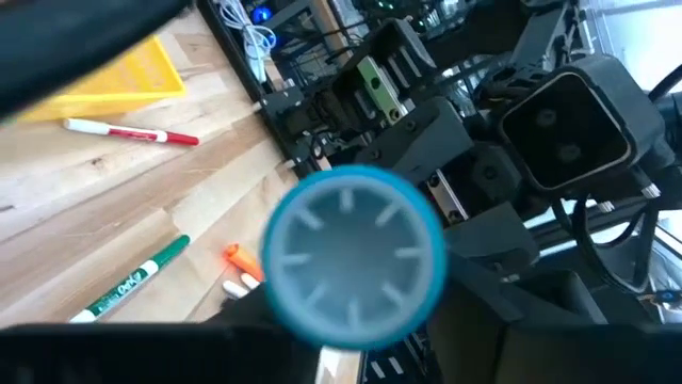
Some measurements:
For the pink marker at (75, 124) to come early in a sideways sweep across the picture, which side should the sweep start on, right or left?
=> Left.
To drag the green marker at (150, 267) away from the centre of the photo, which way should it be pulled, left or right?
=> Left.
